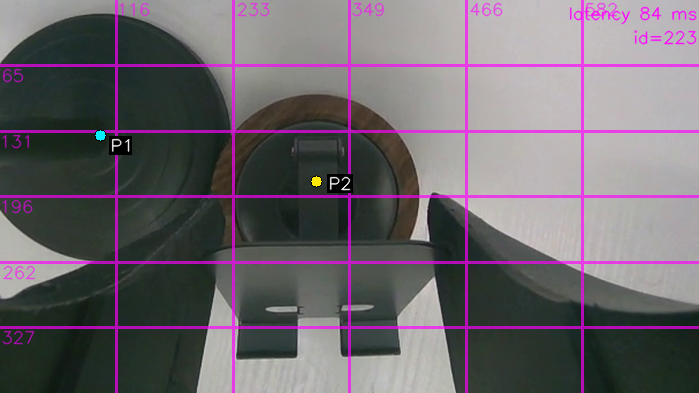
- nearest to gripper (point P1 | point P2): point P2
